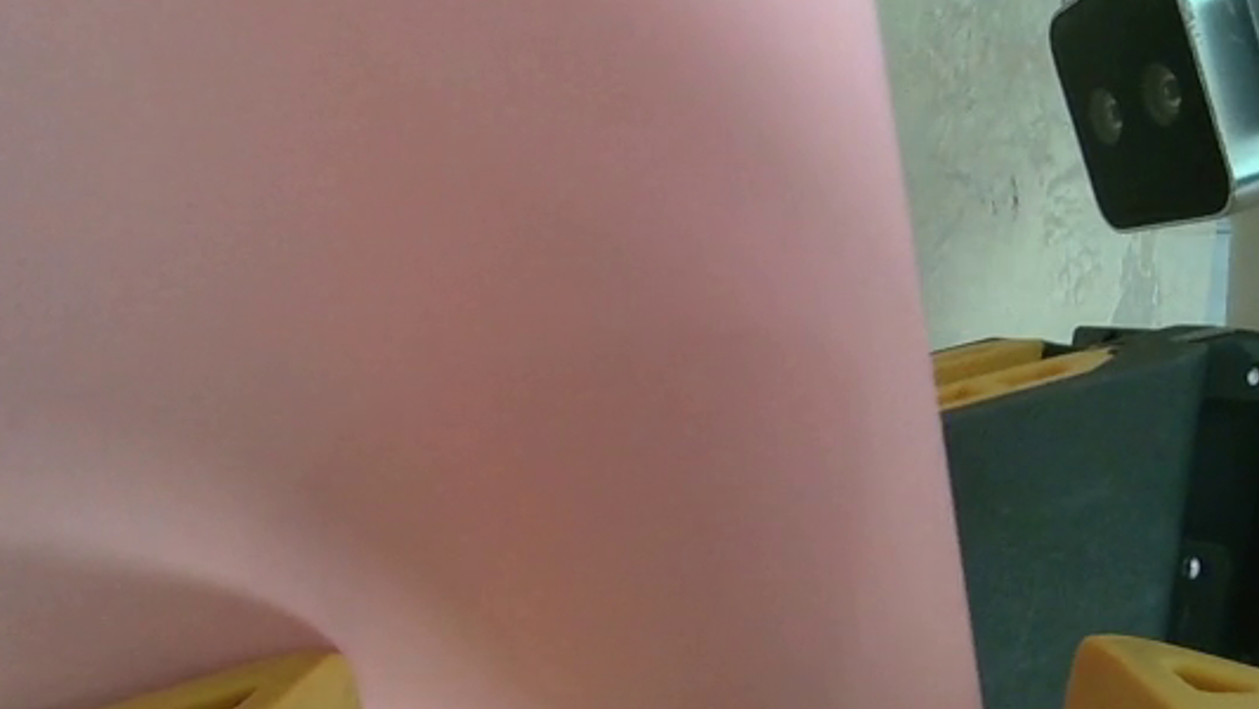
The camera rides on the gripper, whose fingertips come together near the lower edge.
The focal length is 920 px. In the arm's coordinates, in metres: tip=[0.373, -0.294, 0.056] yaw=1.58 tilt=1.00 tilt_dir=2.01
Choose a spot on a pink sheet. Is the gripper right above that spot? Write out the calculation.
Pink sheet: pixel (435, 306)
Spot straight below the gripper: (597, 647)
Error right in the image: about -0.016 m
Error up in the image: about 0.038 m
Image right, in the arm's axes = (cos(yaw), sin(yaw)) = (cos(1.58), sin(1.58)) = (-0.009, 1.000)
Image up, in the arm's axes = (-sin(yaw), cos(yaw)) = (-1.000, -0.009)
Move = error right * image right + error up * image up = -0.016 * (-0.009, 1.000) + 0.038 * (-1.000, -0.009) = (-0.038, -0.016) m
Goal = tip + move = (0.373, -0.294) + (-0.038, -0.016) = (0.335, -0.310) m
Distance to move = sqrt((-0.038)^2 + (-0.016)^2) = 0.041 m
Lined up (within 0.02 m)? 0.041 >= 0.02, so no
